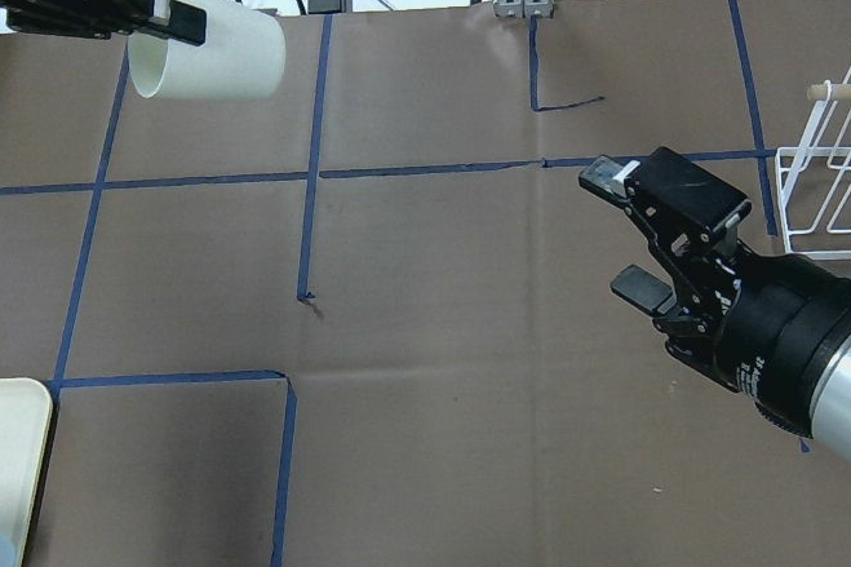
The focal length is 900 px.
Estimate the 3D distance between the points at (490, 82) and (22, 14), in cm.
60.2
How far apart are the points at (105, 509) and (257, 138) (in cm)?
44.2
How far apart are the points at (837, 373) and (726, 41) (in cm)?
74.7
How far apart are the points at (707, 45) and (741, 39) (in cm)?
4.1
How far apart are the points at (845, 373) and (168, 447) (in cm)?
67.6
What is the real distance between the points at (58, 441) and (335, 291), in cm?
30.3
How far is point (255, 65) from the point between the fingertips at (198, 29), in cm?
4.2
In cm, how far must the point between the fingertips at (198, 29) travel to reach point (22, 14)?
9.9
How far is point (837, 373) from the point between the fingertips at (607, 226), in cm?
18.2
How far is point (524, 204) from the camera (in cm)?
95.9
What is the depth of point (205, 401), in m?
0.891
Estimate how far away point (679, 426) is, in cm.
84.6
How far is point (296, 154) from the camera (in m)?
1.003
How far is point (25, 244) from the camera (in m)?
0.983
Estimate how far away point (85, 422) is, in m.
0.882
